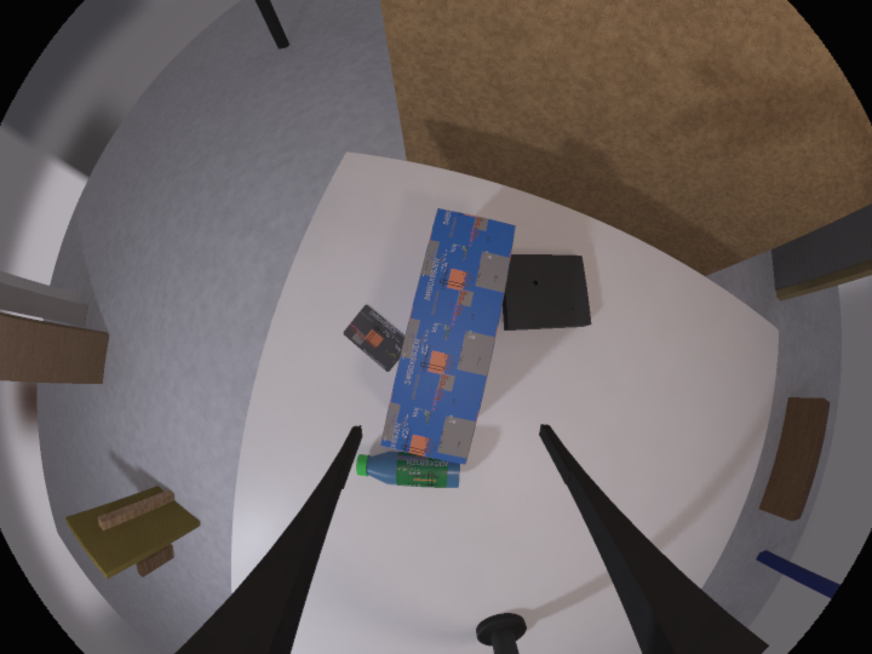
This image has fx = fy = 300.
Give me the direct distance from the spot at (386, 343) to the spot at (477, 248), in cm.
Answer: 19 centimeters.
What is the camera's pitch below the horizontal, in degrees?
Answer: 83 deg.
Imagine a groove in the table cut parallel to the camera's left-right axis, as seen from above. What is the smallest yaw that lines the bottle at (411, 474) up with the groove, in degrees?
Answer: 2 deg.
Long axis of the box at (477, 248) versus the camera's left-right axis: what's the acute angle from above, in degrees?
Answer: 77 deg.
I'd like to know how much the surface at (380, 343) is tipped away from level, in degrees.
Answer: 0 deg.
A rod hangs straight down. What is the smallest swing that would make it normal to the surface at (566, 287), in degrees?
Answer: 0 deg.
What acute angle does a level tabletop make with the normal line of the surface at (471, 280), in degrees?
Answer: 90 deg.
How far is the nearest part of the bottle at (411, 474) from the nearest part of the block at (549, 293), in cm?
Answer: 18 centimeters.
